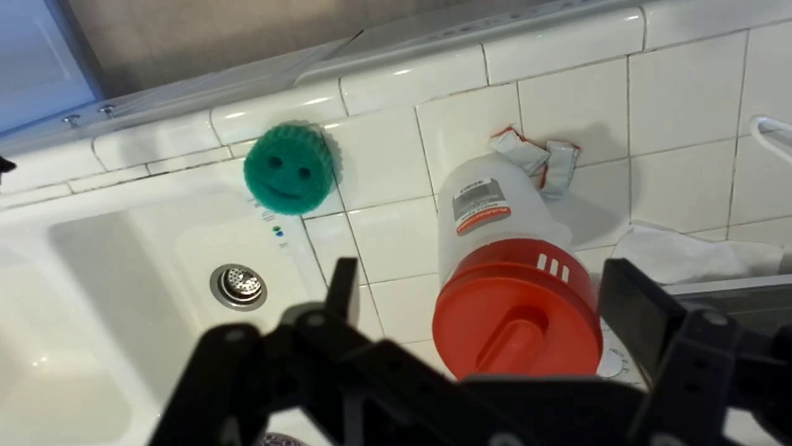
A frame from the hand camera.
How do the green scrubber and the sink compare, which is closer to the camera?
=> the green scrubber
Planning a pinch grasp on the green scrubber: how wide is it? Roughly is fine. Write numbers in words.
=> four inches
